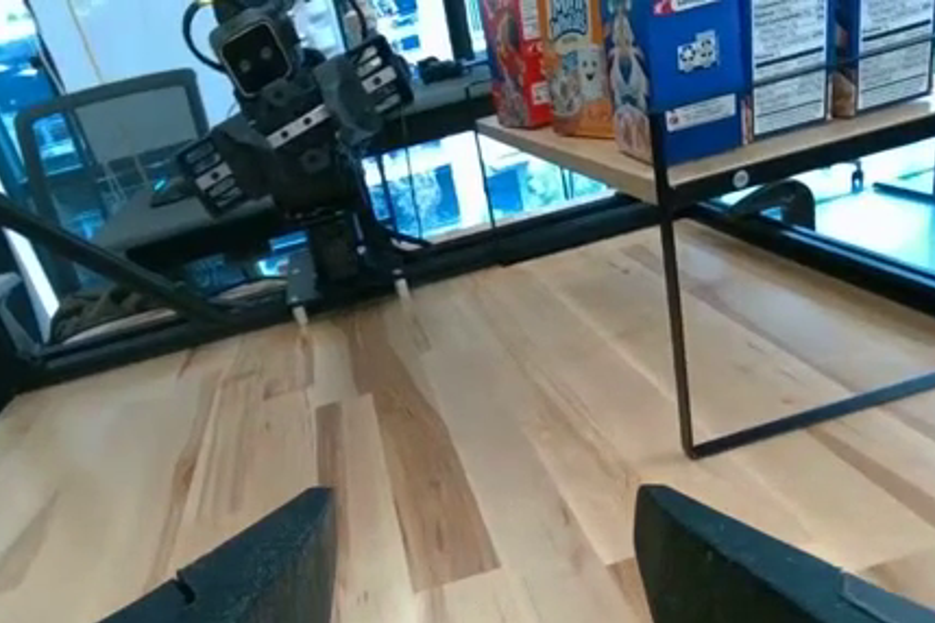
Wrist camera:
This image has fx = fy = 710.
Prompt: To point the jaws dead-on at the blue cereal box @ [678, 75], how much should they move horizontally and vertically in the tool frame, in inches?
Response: 4.0 in to the right / 3.1 in up

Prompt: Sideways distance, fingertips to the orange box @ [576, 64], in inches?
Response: 3.2 in to the right

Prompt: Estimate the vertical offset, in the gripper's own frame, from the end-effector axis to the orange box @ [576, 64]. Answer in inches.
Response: 3.7 in up

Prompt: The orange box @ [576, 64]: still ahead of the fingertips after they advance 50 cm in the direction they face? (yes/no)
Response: no

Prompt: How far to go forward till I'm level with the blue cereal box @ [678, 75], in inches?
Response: 10.0 in

